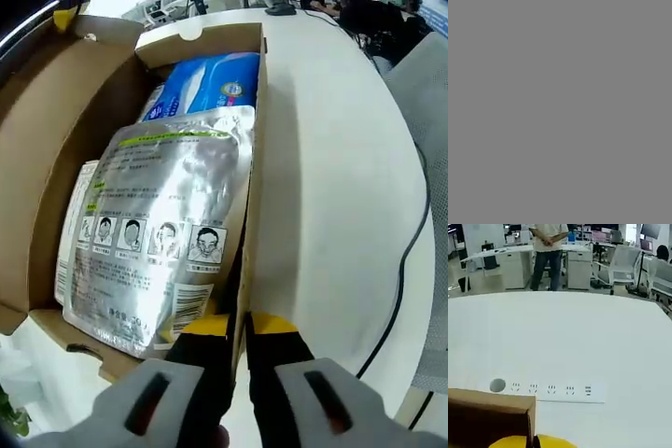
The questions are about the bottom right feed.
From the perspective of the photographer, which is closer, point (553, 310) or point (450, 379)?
point (450, 379)

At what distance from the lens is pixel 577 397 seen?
34.3 cm

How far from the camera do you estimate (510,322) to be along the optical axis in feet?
1.904

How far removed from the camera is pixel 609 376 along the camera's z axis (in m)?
0.396

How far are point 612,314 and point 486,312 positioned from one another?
0.527 metres

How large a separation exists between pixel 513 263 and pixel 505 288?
0.553 m

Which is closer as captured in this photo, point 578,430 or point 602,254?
point 578,430

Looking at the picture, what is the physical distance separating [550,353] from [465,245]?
5.550m

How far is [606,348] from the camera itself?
48.2cm

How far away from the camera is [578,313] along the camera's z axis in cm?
64.1

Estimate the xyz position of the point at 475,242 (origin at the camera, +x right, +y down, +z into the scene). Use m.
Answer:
(-2.462, -3.119, 4.162)

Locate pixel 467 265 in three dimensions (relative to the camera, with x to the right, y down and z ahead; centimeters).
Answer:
(-240.0, -206.4, 374.5)

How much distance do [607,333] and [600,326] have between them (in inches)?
1.72

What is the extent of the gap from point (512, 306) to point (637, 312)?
558 millimetres

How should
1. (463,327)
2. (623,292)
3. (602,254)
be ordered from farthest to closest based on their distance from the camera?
(602,254) → (623,292) → (463,327)

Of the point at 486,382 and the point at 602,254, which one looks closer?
the point at 486,382

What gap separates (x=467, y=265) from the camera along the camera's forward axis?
3.805 m

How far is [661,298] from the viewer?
8.958ft

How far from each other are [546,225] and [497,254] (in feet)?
3.966

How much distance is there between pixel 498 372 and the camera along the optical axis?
1.276ft

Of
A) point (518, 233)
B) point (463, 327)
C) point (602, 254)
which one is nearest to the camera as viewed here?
point (463, 327)

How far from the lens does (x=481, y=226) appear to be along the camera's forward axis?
155.44 inches

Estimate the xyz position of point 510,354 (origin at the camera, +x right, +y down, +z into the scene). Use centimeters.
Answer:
(-13.7, 5.2, 44.3)
